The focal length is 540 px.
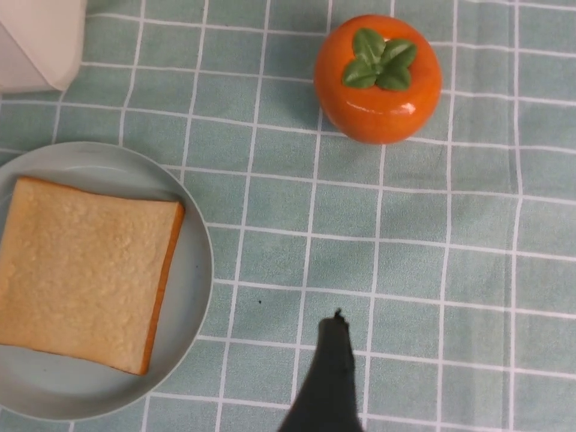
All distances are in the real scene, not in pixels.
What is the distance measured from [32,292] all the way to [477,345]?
0.29 m

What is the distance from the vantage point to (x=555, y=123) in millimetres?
409

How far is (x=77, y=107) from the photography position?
407 mm

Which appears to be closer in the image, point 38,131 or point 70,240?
point 70,240

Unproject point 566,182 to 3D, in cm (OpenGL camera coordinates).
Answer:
(19.8, 2.4, -39.6)

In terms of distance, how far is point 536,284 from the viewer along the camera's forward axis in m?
0.38

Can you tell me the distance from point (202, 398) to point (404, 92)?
9.47 inches

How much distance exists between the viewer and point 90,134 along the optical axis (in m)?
0.40

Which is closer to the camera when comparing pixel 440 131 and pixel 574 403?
pixel 574 403

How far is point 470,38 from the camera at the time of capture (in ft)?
1.40

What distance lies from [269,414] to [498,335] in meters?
0.16

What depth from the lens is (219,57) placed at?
0.42 m

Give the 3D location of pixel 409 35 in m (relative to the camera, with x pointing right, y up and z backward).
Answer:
(0.080, 0.119, -0.366)

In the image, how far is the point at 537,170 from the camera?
398 mm

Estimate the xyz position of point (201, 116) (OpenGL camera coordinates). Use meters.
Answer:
(-0.065, 0.074, -0.407)

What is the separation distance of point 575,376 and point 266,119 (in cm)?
27.7

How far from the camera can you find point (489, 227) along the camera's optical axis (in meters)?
0.39

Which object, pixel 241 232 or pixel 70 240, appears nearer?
pixel 70 240

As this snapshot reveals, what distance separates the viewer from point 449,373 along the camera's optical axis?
367mm

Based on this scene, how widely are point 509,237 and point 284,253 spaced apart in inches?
6.24

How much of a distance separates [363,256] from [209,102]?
0.16 meters
